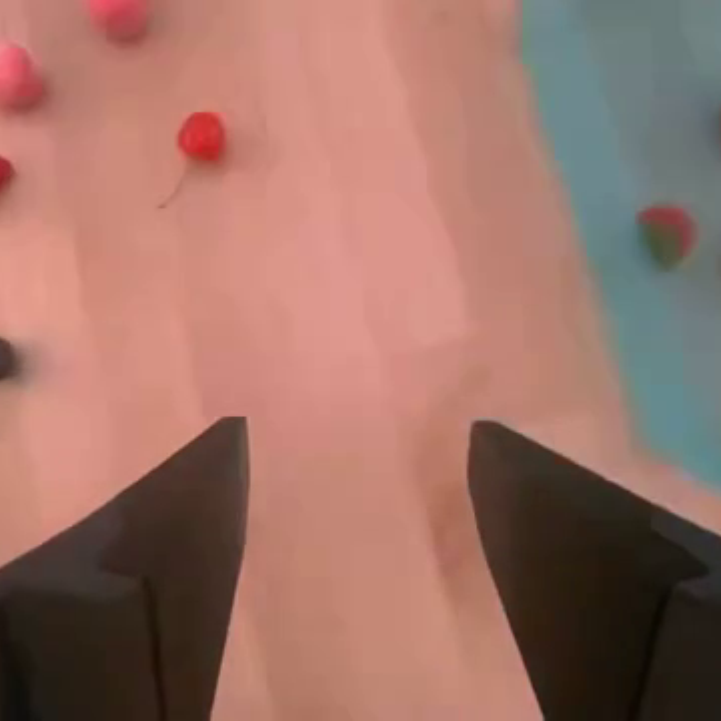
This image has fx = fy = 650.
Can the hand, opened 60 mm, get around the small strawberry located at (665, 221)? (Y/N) Y
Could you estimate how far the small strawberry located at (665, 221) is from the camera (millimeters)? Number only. 304
